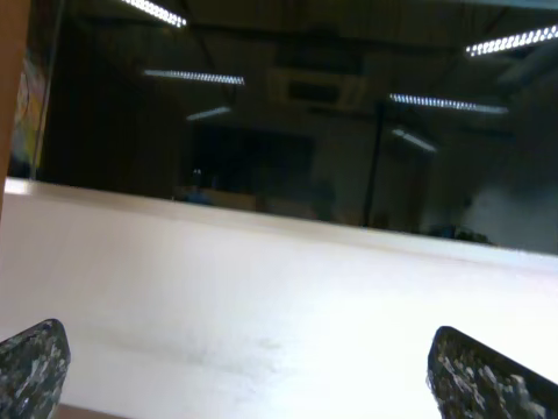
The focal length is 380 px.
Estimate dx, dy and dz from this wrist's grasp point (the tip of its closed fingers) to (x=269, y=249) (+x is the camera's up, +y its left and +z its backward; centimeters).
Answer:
(-3.5, 1.1, -55.2)

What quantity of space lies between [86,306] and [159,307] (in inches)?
5.41

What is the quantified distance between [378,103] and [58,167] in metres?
1.852

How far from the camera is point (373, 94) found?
2.232 meters

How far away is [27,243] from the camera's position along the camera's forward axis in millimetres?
669

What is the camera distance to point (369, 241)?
2.108ft

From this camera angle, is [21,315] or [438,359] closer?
[438,359]

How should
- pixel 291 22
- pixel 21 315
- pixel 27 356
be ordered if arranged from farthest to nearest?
pixel 291 22 > pixel 21 315 > pixel 27 356

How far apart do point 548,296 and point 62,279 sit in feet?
2.706

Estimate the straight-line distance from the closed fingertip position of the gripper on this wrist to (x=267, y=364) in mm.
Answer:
589

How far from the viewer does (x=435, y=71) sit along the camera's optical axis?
2.207m

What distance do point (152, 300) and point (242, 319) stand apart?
16.2 centimetres

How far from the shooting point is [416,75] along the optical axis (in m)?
2.216

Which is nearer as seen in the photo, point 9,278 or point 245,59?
point 9,278

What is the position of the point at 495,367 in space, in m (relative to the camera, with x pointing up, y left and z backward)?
(-0.031, -0.042, -0.075)

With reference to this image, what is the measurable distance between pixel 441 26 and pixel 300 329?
218.4 centimetres

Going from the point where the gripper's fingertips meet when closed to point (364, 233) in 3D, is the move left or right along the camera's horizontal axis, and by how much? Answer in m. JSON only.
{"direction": "right", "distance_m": 0.150}

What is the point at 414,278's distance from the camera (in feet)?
2.076

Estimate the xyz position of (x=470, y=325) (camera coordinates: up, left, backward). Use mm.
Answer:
(-187, -308, -625)

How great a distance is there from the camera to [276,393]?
2.082 ft

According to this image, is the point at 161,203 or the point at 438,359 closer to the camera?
the point at 438,359

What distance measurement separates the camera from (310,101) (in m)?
2.247

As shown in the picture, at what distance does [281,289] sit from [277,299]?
1.9 cm

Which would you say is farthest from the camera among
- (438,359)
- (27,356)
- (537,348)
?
(537,348)

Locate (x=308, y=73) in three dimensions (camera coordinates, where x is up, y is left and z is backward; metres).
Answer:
(0.808, -0.174, -2.265)

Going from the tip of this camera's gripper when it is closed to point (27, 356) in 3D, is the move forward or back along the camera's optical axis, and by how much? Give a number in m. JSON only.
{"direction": "back", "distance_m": 0.021}

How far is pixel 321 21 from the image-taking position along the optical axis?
7.404ft
